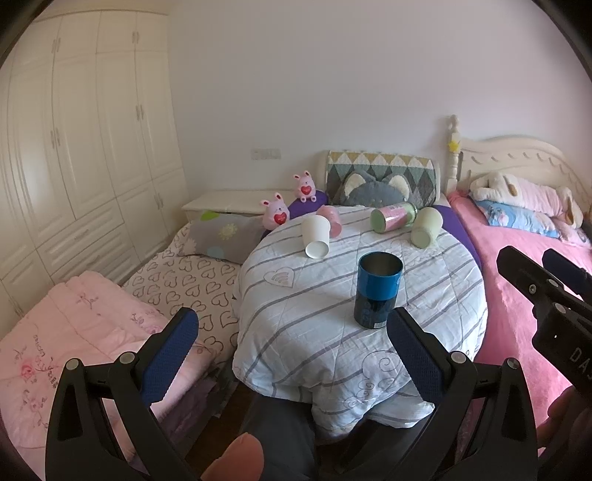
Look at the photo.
Question: To pick up the white cup at (315,226), how wide is it across (cm)? Roughly is fine.
Answer: About 6 cm across.

Question: Can you estimate how far the blue metal cup at (374,301) is from the white cup at (315,226) (cm)? Roughly is fine.
Answer: Around 26 cm.

Question: Estimate the distance between the camera and the white cup at (315,226). Answer in cm. Roughly is fine.
Answer: About 52 cm.

Question: what is distance of the striped quilt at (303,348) to the camera
Answer in cm. Roughly is fine.
Answer: Somewhere near 33 cm.

